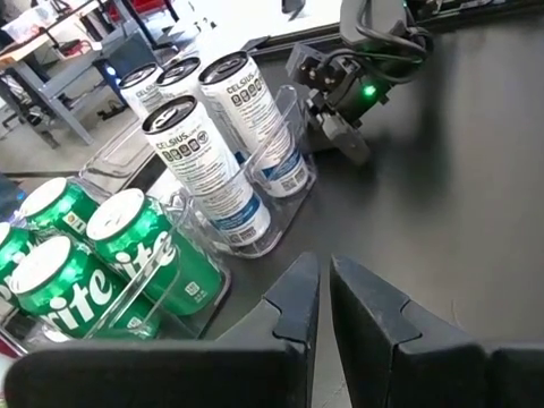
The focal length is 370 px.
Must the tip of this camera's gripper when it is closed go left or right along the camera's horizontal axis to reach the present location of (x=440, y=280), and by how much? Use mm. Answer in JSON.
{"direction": "right", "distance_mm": 122}

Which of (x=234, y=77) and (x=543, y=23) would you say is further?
(x=543, y=23)

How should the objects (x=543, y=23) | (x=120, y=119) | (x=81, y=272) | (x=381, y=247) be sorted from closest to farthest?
(x=81, y=272) < (x=381, y=247) < (x=543, y=23) < (x=120, y=119)

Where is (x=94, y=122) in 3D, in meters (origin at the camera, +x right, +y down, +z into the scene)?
(-1.603, -0.734, 3.395)

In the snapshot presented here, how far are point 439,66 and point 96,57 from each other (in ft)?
11.012

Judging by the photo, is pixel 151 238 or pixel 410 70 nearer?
pixel 151 238

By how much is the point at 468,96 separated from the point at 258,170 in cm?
27.2

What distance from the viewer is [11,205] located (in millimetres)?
2425

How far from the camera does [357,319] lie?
0.244 ft

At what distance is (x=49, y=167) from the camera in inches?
121.57

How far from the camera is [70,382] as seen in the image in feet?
0.117

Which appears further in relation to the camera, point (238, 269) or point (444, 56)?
point (444, 56)

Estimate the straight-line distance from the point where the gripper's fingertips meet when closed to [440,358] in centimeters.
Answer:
6.5

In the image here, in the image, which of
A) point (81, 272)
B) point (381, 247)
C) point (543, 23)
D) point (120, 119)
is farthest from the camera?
point (120, 119)

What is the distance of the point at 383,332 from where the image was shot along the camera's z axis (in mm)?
61

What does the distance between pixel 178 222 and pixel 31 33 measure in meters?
3.416

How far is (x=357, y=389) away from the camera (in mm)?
76

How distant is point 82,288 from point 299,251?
0.194 metres

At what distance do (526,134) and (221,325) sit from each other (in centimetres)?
35.7

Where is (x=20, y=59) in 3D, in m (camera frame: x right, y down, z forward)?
(-1.886, -1.087, 2.837)

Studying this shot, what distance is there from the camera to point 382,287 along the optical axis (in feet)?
0.261

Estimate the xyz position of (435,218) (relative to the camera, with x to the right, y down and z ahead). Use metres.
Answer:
(0.152, 0.013, 0.333)

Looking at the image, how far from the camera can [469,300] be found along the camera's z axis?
0.888 feet

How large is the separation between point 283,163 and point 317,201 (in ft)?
0.187

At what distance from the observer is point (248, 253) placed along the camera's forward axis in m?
0.393

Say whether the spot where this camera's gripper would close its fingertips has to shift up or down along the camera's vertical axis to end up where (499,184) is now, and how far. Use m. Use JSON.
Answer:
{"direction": "up", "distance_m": 0.039}

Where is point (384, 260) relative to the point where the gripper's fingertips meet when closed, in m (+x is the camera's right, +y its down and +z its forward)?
(0.086, 0.030, 0.216)
